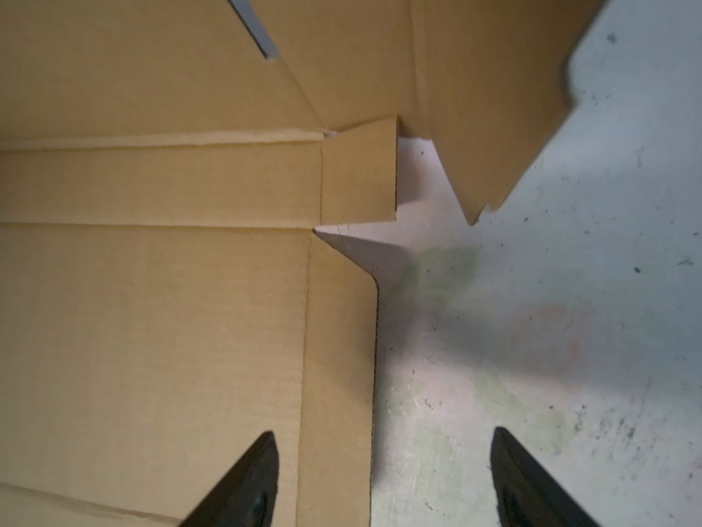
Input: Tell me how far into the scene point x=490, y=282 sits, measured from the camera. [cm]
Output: 14.7
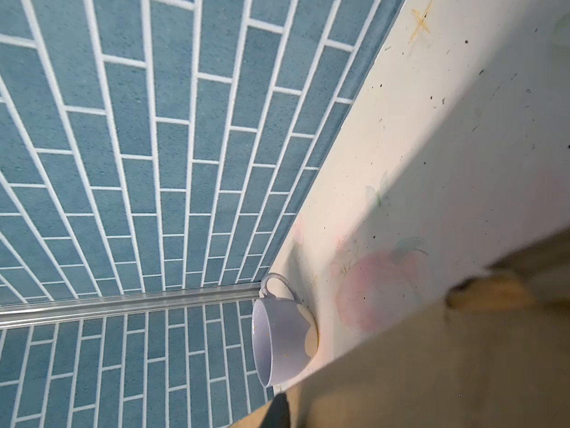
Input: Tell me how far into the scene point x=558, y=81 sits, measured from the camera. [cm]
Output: 16.1
